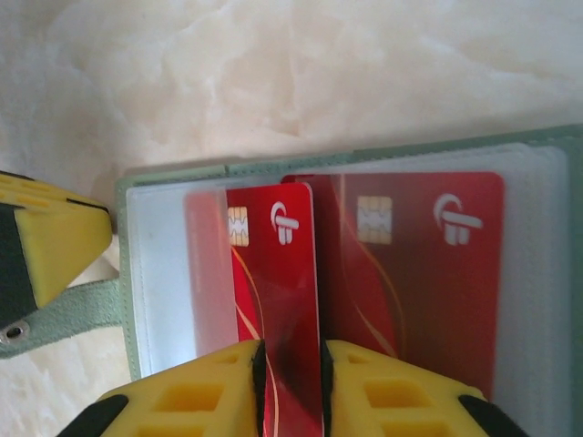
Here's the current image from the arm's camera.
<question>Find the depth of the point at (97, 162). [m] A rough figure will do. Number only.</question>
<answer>0.16</answer>
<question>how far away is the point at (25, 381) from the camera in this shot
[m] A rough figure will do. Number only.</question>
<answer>0.20</answer>
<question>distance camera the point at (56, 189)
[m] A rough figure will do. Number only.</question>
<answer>0.15</answer>
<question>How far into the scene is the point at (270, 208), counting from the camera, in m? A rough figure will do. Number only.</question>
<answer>0.09</answer>
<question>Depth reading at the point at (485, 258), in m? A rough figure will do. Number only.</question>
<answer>0.08</answer>
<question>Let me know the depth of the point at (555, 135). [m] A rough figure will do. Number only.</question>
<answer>0.08</answer>
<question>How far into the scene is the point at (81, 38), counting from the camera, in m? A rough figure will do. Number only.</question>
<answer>0.15</answer>
